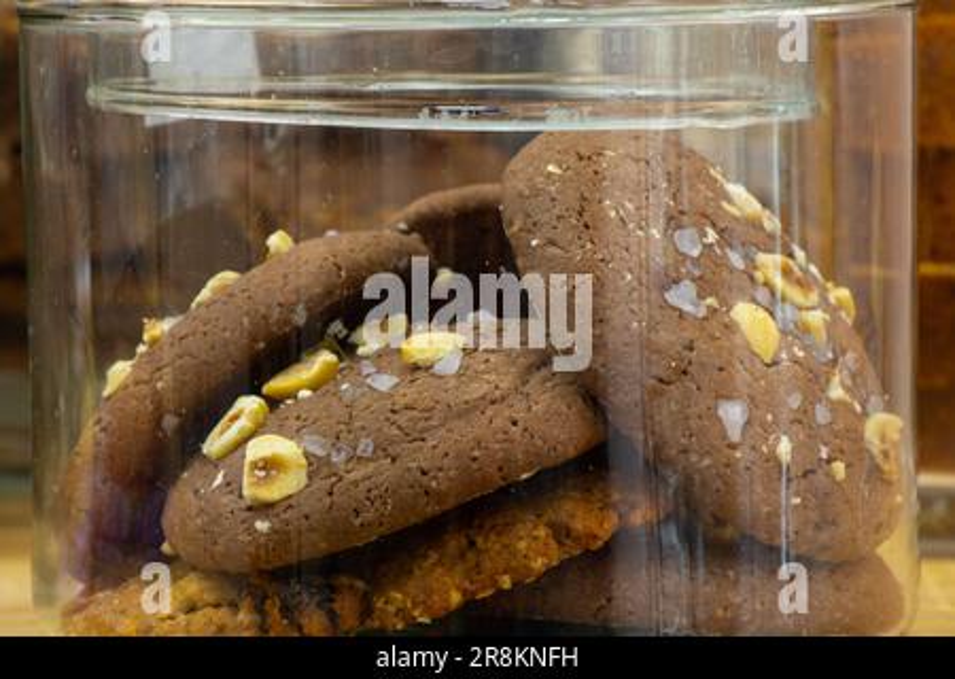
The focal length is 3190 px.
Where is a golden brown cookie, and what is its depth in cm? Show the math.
Position in the image: (395, 565)
Edges: (73, 633), (667, 501)
Size in pixels = √((667 - 73)² + (633 - 501)²) = 608 px
Actual size ≈ 7.8 cm
Depth = focal length × actual size / size in pixels = 3190 × 7.8 / 608 = 40.9 cm
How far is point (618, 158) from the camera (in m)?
0.417
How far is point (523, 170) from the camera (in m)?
0.420
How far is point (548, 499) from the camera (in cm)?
40.5
